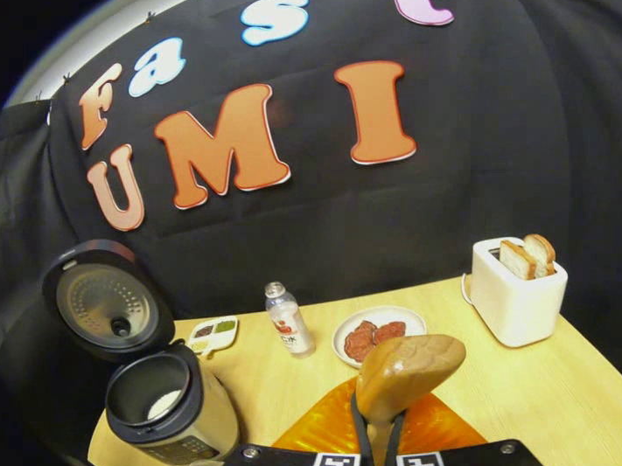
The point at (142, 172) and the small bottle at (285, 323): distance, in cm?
68.7 cm
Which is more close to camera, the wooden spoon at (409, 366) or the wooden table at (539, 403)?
The wooden spoon
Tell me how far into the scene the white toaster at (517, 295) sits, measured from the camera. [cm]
32.7 cm
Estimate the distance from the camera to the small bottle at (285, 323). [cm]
52.3 cm
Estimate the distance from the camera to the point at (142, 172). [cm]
75.3 cm
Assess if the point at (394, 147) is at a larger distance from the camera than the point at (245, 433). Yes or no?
Yes
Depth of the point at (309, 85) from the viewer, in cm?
60.8 cm
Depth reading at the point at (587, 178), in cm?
47.4 cm
